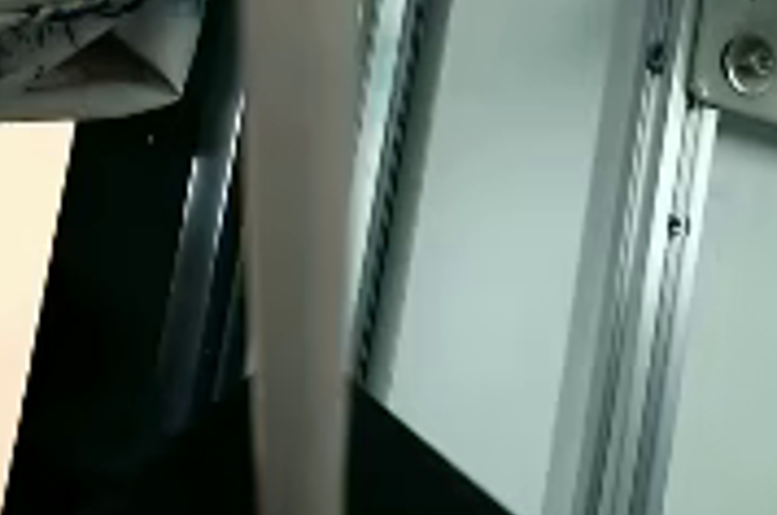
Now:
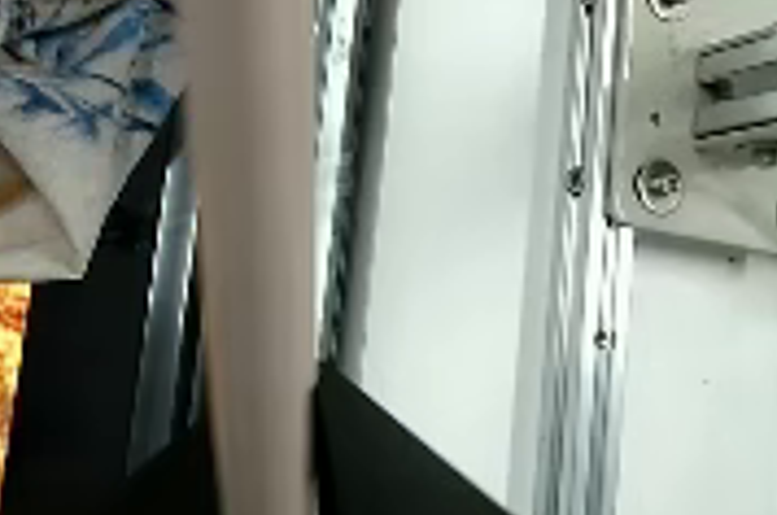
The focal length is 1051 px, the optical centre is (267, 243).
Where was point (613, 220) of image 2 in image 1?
[695, 98]
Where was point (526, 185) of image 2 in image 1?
[602, 59]
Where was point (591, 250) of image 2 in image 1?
[669, 130]
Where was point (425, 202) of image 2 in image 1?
[492, 71]
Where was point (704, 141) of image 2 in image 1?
out of view
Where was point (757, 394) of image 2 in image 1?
out of view
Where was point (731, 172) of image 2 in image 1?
out of view
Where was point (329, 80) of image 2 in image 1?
out of view
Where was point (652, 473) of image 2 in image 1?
[720, 371]
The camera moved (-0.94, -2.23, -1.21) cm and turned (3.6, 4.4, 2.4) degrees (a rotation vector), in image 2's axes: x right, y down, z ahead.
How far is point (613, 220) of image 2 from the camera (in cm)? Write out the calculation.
Match in image 1: (695, 98)
Lens distortion: small
With the camera's turn undone = (695, 98) rotated by (-3.6, -4.4, -2.4) degrees = (596, 152)
Shift in y = 152 − 220 = -68 px
Pixels from centre = 152 − 243 = -91 px
Depth = (focal length × move down − pixels from centre × move ahead) / shift = (1051 × (-2.23) − (-91) × (-1.21)) / (-68) = (-2343.73 − 110.11) / (-68) = -2453.84 / (-68) = 36.1 cm
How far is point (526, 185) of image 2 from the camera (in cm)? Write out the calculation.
Match in image 1: (602, 59)
Lens distortion: small
With the camera's turn undone = (602, 59) rotated by (-3.6, -4.4, -2.4) degrees = (506, 118)
Shift in y = 118 − 185 = -67 px
Pixels from centre = 118 − 243 = -125 px
Depth = (focal length × move down − pixels from centre × move ahead) / shift = (1051 × (-2.23) − (-125) × (-1.21)) / (-67) = (-2343.73 − 151.25) / (-67) = -2494.98 / (-67) = 37.2 cm
